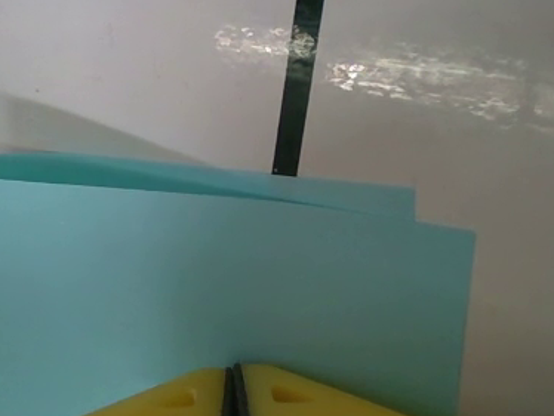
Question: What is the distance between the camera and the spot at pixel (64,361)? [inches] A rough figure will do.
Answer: 4 inches

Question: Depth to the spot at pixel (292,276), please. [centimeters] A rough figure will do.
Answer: 8 centimeters

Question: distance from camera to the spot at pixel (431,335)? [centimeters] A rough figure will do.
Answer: 8 centimeters

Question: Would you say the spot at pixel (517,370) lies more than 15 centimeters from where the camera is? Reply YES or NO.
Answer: NO

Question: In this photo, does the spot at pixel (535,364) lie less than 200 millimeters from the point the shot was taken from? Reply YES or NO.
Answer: YES

